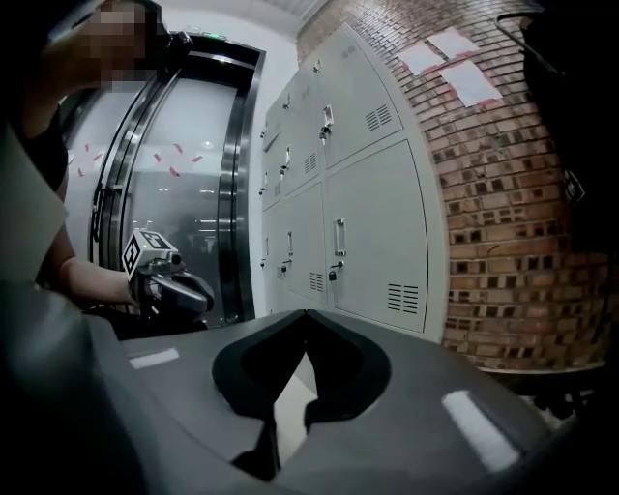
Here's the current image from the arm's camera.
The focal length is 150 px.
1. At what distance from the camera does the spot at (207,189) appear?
Its depth is about 89.0 centimetres.
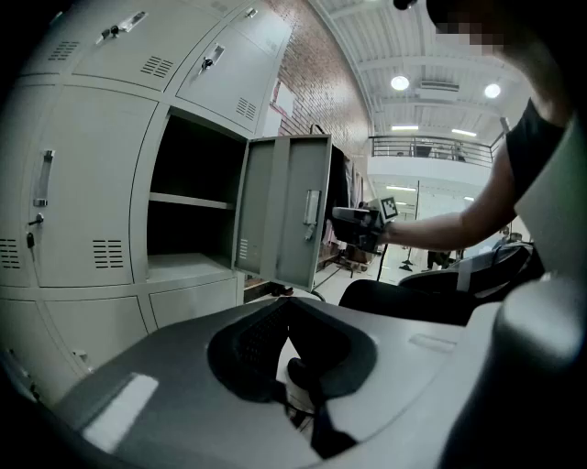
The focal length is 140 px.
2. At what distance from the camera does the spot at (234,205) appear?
Its depth is about 43.6 centimetres.
